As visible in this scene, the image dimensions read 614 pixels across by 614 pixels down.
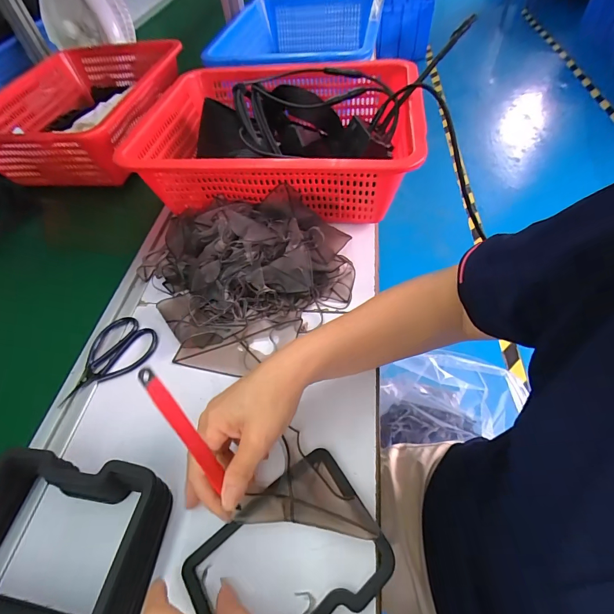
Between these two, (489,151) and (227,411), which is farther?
(489,151)

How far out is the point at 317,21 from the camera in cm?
78.8

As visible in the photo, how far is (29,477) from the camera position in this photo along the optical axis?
11.97 inches

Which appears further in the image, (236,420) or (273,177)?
(273,177)

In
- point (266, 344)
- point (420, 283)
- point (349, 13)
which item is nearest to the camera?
point (420, 283)

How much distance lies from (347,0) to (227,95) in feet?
1.274

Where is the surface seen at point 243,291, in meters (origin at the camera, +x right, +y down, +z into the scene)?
(-0.076, -0.019, 0.417)

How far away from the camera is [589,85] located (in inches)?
79.07

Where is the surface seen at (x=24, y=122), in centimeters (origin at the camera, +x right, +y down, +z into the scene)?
(-58.1, -37.8, 70.3)

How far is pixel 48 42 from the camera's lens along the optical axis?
2.941 ft

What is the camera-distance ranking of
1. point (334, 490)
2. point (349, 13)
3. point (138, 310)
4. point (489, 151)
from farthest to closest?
point (489, 151) > point (349, 13) > point (138, 310) > point (334, 490)

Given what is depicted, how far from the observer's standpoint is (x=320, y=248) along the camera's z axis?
1.455ft

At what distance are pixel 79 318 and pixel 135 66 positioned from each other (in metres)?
0.559

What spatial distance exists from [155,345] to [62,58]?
757 millimetres

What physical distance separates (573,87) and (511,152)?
81.0cm

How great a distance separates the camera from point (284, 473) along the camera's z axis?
0.308 meters

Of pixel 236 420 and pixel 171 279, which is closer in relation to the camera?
pixel 236 420

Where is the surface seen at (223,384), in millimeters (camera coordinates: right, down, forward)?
(-90, 83, 371)

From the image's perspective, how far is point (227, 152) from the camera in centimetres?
53.3

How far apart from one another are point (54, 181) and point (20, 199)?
0.278ft

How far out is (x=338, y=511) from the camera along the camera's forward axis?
0.917ft

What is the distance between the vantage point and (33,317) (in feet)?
2.392

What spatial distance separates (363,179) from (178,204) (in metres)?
0.272
